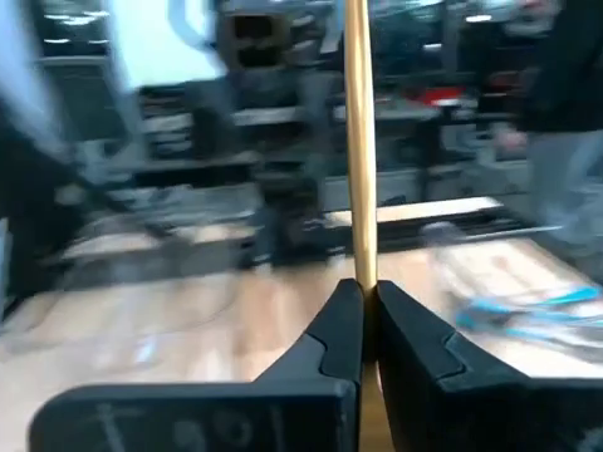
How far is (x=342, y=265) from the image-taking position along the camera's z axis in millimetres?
590

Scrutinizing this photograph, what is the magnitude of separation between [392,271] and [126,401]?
1.800 ft

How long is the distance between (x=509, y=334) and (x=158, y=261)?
18.34 inches

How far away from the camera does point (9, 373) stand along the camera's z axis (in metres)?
0.43

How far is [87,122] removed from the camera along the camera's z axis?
1988mm

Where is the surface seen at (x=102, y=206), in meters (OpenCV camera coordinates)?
(-0.249, -0.024, 0.530)

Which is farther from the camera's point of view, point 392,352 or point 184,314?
point 184,314

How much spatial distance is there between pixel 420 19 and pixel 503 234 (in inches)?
120.64

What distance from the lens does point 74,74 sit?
1.88 meters

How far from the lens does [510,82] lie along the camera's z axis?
2017mm

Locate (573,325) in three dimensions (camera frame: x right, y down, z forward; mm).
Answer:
(296, 109, 418)

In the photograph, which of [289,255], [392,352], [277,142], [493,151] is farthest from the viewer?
[493,151]

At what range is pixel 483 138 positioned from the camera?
3.26 meters

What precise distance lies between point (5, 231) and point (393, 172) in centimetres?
302.2

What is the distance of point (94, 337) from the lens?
475 mm

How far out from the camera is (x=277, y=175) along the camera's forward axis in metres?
0.54

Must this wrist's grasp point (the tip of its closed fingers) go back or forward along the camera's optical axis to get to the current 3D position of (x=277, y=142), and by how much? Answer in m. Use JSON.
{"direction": "forward", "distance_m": 0.242}

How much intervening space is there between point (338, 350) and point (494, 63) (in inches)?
89.98

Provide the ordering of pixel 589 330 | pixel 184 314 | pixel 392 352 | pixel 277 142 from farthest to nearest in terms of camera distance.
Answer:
pixel 184 314, pixel 589 330, pixel 277 142, pixel 392 352

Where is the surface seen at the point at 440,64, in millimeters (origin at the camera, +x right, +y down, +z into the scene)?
(1140, -1324, 3245)

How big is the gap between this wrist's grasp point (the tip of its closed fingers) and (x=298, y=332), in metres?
0.36

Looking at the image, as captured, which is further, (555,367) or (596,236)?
(596,236)

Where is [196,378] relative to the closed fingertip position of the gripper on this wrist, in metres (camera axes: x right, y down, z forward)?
(-0.120, 0.130, 0.294)

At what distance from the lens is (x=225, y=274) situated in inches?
23.21

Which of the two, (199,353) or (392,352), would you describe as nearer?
(392,352)

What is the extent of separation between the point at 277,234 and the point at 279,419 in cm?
56.3

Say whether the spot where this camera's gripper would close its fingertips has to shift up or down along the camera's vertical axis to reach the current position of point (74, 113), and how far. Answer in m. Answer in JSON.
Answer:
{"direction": "up", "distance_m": 0.544}
